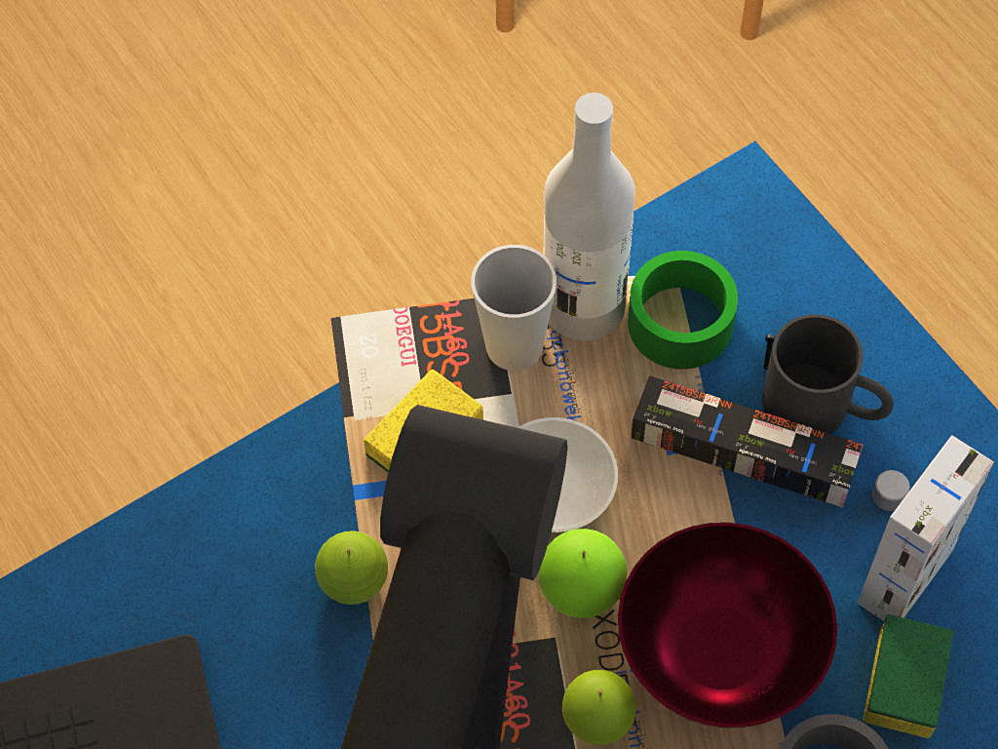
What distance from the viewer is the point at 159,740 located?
161.7 centimetres

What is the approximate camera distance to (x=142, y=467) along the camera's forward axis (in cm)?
273.5

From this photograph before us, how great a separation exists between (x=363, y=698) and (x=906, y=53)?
2163 mm

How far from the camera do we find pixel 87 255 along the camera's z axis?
290.4cm

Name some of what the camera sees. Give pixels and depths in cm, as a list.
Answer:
- box [746, 441]: 171.3 cm
- bowl [727, 624]: 166.8 cm

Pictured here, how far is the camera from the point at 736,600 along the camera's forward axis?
5.499 feet

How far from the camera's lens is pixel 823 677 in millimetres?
1583

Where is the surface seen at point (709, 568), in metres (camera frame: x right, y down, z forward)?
(0.177, 0.163, 1.673)

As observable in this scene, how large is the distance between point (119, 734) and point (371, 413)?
1.181ft

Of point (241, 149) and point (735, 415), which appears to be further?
point (241, 149)

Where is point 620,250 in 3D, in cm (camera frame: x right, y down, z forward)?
(10.4, -10.6, 169.3)

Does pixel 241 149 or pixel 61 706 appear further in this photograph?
pixel 241 149

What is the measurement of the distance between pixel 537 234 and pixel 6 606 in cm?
137.3

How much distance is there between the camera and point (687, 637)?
1663mm

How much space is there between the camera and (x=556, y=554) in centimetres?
163.7

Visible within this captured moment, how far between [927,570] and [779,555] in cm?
12.3

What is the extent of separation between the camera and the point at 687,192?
6.183ft
